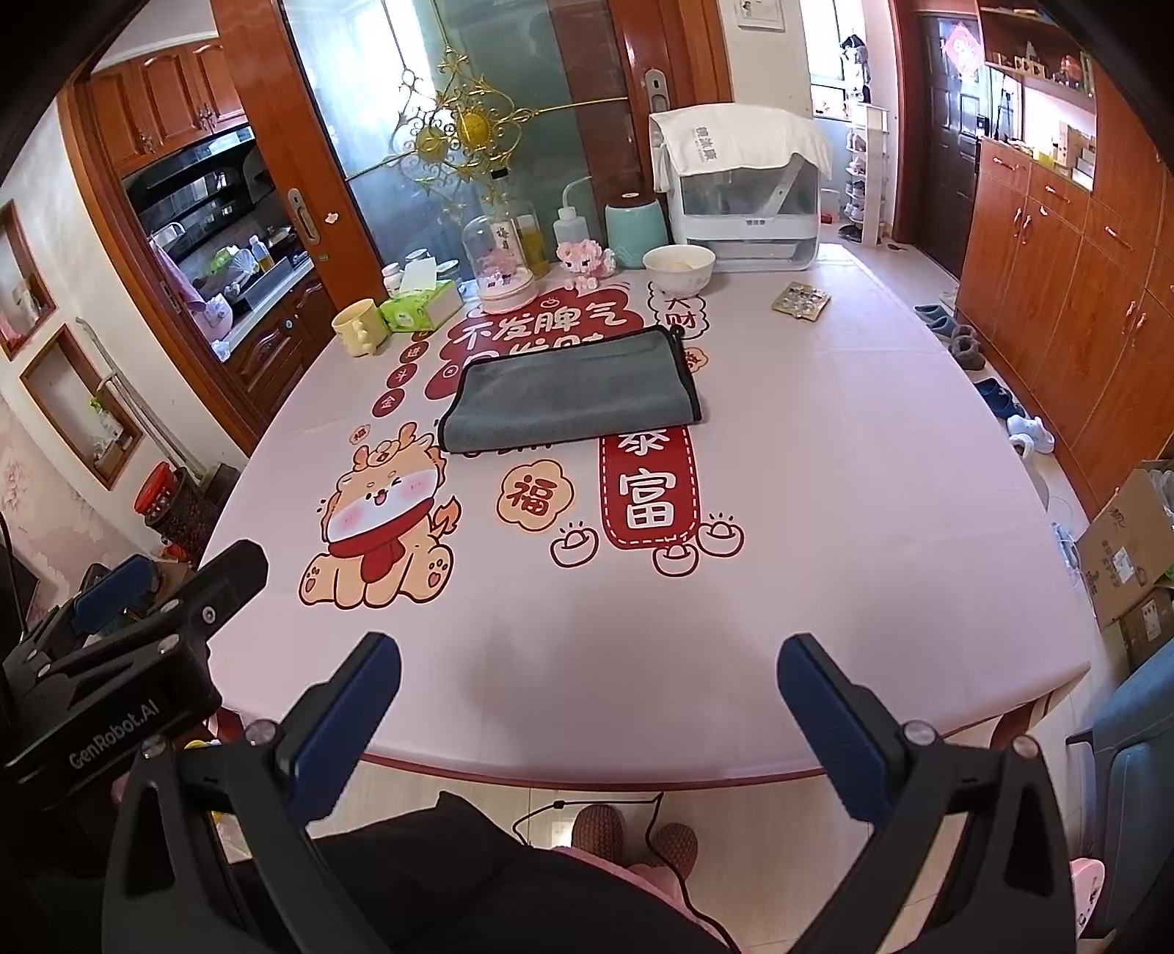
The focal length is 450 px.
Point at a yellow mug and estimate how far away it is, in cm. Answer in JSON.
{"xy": [360, 326], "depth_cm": 69.1}
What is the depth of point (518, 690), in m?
0.341
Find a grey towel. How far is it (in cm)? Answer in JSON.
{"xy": [629, 382], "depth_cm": 51.5}
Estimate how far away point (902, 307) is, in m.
0.559
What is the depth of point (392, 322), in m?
0.759
